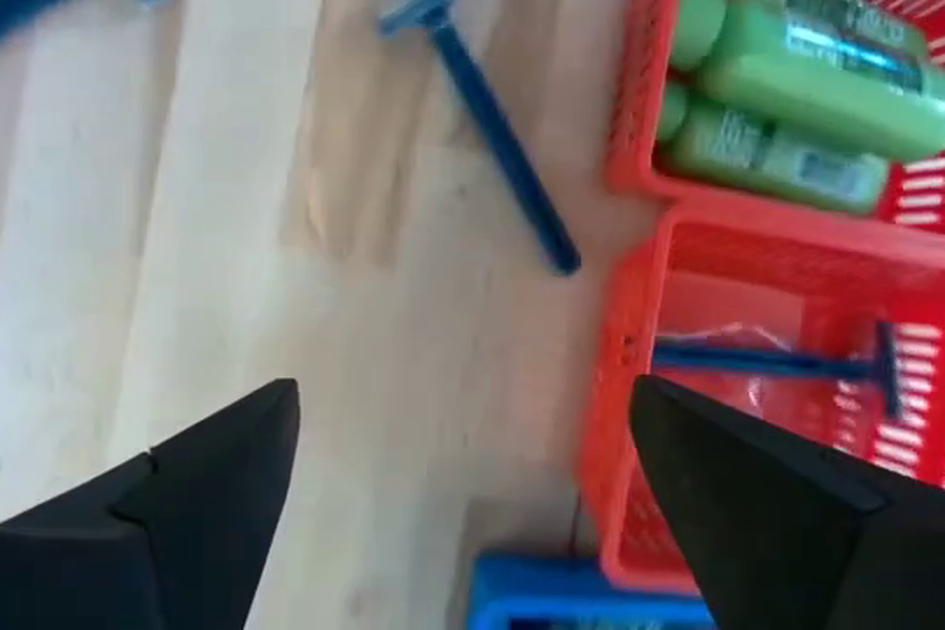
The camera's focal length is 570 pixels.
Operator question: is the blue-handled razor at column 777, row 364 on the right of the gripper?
Yes
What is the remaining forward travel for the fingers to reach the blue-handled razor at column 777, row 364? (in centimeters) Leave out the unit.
10.9
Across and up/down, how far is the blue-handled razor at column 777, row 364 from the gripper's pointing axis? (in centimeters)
13.0 right and 4.3 down
